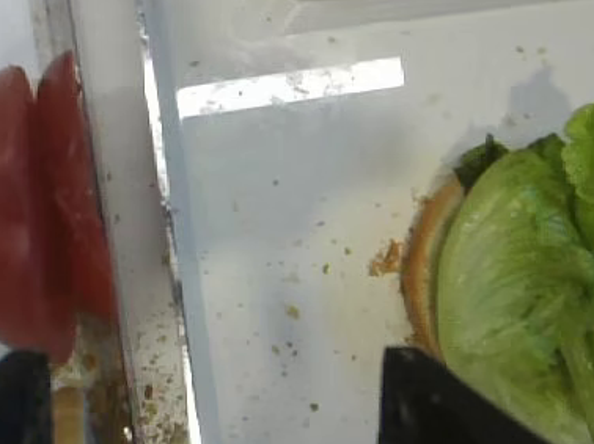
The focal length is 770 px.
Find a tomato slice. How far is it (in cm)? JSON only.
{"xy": [60, 116], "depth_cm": 20.3}
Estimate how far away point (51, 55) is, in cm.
26.2
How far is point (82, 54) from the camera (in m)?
0.26
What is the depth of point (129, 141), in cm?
26.4
